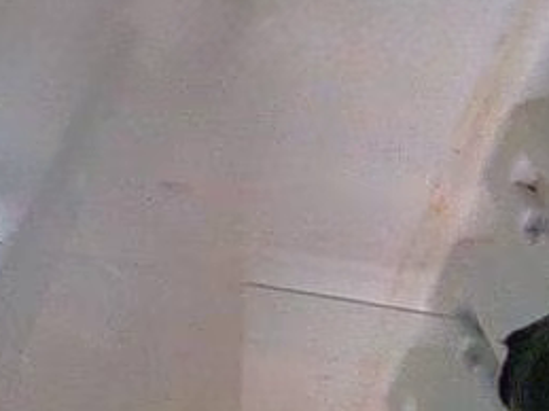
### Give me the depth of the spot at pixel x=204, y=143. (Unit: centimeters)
31.3

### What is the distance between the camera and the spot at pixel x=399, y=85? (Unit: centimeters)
31.3

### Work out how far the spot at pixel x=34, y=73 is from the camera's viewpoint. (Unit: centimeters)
29.7

